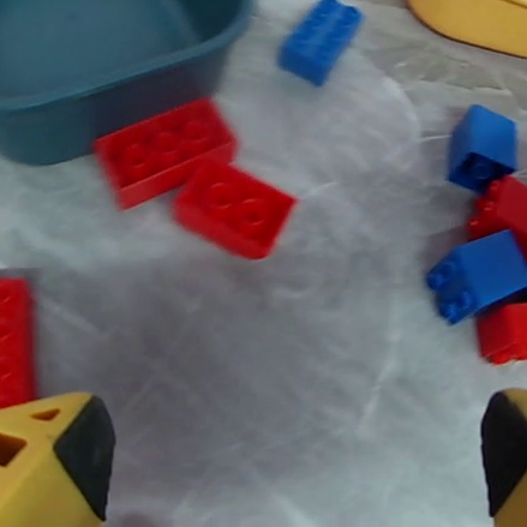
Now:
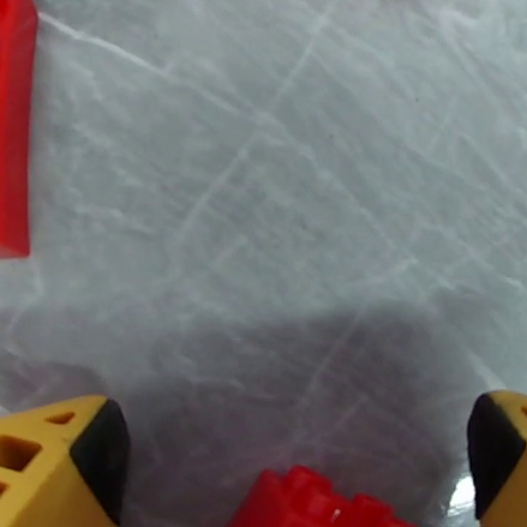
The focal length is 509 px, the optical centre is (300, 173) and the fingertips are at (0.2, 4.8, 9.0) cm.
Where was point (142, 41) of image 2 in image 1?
[92, 315]
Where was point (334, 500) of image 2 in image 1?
out of view
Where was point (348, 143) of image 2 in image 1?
[206, 379]
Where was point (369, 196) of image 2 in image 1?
[217, 409]
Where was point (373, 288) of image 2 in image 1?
[215, 458]
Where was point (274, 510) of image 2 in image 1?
out of view
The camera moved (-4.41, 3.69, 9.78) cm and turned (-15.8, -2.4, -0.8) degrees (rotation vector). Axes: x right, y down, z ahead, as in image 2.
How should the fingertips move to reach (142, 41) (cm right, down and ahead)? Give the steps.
Same point in image 1: (92, 315)
Lens distortion: too large to triangulate
Depth by eye ≈ 11.9 cm
Right of the camera ≈ -4.0 cm
Down from the camera ≈ -3.3 cm
Offset = (right, down, depth) − fingertips = (-4.0, -3.3, 11.9) − (0.2, 4.8, 9.0) = (-4.2, -8.1, 2.9) cm
Is that point where the fingertips would close? no
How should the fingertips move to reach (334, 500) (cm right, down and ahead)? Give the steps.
Same point in image 1: out of view, so can't triangulate
Depth by eye ≈ 7.5 cm
Right of the camera ≈ 0.6 cm
Down from the camera ≈ 5.8 cm
Offset = (right, down, depth) − fingertips = (0.6, 5.8, 7.5) − (0.2, 4.8, 9.0) = (0.4, 1.0, -1.5) cm
Is that point where the fingertips would close? yes
